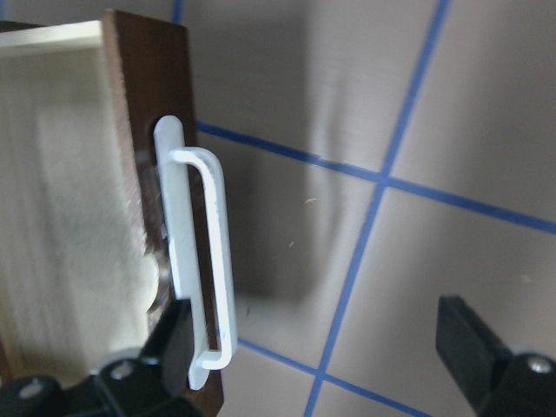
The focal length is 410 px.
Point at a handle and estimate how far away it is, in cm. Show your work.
Location: (172, 155)
Opposite edges: (170, 254), (228, 246)
Span in the image = √((228 - 170)² + (254 - 246)²) = 59 px
Physical span ≈ 3.8 cm
Distance = focal length · physical span / span in the image = 410 · 3.8 / 59 = 26.4 cm
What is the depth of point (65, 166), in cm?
33.3
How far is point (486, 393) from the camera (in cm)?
9.9
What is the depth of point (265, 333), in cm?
47.0
